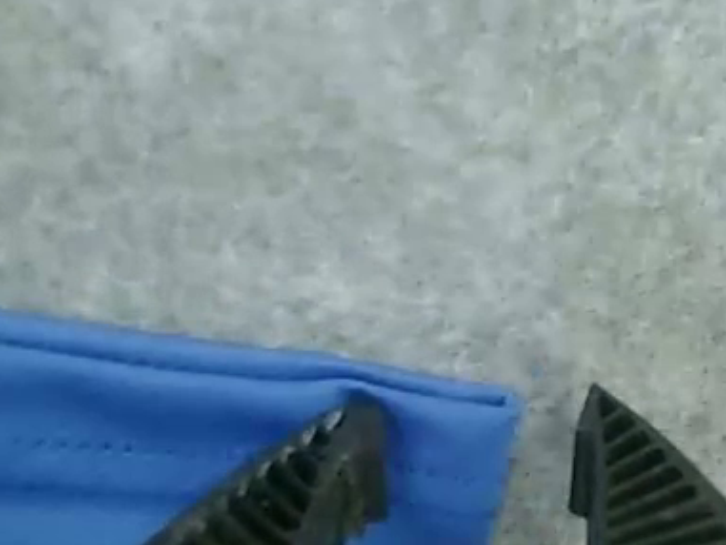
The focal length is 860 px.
The nearer to the camera, of the surface at (x=279, y=521) and the surface at (x=309, y=353), is the surface at (x=279, y=521).
The range from the camera to the surface at (x=593, y=322) is 0.140 m.
In this image, the depth of the surface at (x=427, y=513) is roughly 0.138 m.
The estimated depth of the surface at (x=397, y=111) from the camera is 0.132 m.
From the lens, the surface at (x=448, y=149) is about 0.134 m away.
The surface at (x=448, y=149) and the surface at (x=397, y=111) are 0.010 m apart.
distance from the surface at (x=279, y=521) to the surface at (x=427, y=513) is roughly 0.038 m
